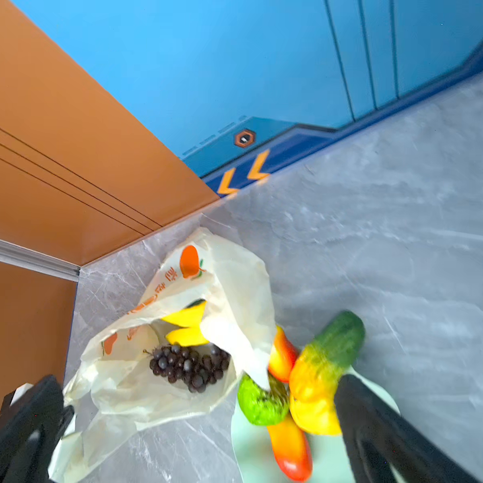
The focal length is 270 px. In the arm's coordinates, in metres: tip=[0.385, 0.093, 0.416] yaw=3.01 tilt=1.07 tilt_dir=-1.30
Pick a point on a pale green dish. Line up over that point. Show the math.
Pale green dish: pixel (250, 436)
Where the gripper would land: (362, 382)
Gap right in the image ≈ -0.163 m
Gap up in the image ≈ -0.066 m
Image right, in the arm's axes = (cos(yaw), sin(yaw)) = (cos(3.01), sin(3.01)) = (-0.991, 0.131)
Image up, in the arm's axes = (-sin(yaw), cos(yaw)) = (-0.131, -0.991)
Move = gap right × image right + gap up × image up = -0.163 × (-0.991, 0.131) + (-0.066) × (-0.131, -0.991) = (0.170, 0.044) m
Goal = tip + move = (0.385, 0.093) + (0.170, 0.044) = (0.555, 0.137) m
Length of the move = √(0.170² + 0.044²) = 0.176 m
Lined up already (within 0.02 m)? 0.176 ≥ 0.02, so no
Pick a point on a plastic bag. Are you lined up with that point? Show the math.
Plastic bag: pixel (137, 401)
Where the gripper would land: (362, 382)
Gap right in the image ≈ -0.312 m
Gap up in the image ≈ -0.022 m
Image right, in the arm's axes = (cos(yaw), sin(yaw)) = (cos(3.01), sin(3.01)) = (-0.991, 0.131)
Image up, in the arm's axes = (-sin(yaw), cos(yaw)) = (-0.131, -0.991)
Move = gap right × image right + gap up × image up = -0.312 × (-0.991, 0.131) + (-0.022) × (-0.131, -0.991) = (0.312, -0.019) m
Goal = tip + move = (0.385, 0.093) + (0.312, -0.019) = (0.697, 0.074) m
Length of the move = √(0.312² + (-0.019)²) = 0.313 m
Lined up (within 0.02 m)? 0.313 ≥ 0.02, so no
